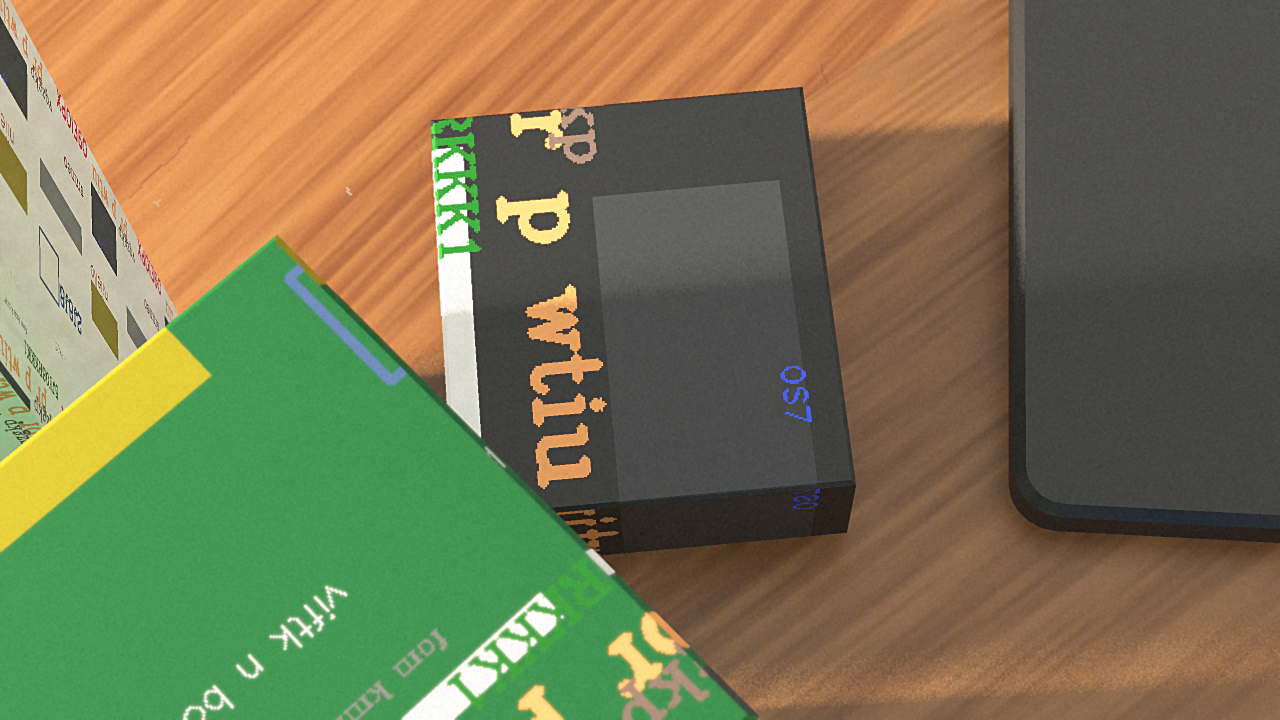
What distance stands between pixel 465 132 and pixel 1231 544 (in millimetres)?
166

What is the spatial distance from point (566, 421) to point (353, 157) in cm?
8.9

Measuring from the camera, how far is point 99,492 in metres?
0.208

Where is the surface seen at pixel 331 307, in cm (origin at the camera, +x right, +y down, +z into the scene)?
(-3.0, -0.5, 21.5)

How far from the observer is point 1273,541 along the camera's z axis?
416mm

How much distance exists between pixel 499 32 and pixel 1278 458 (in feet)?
0.594

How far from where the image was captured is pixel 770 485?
0.396m

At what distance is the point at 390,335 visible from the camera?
44.1 centimetres

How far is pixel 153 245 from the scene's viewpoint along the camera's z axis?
0.450 meters

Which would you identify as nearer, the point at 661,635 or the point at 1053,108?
the point at 661,635

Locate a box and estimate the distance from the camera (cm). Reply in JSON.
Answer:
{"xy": [647, 316], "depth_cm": 40.9}

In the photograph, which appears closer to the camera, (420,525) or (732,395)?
(420,525)

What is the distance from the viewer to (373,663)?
20.1 centimetres

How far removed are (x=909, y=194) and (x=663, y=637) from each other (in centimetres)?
26.1

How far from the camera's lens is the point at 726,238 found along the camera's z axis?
1.361 feet

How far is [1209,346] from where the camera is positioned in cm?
42.2

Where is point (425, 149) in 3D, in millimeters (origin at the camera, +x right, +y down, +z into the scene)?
(-44, -43, 457)

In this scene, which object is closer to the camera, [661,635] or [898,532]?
[661,635]
